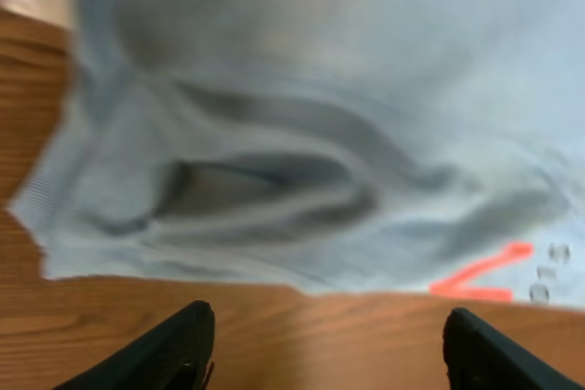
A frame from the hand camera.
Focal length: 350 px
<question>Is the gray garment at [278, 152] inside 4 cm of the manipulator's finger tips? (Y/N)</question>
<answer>N</answer>
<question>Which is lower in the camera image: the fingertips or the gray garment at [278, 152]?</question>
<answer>the fingertips</answer>
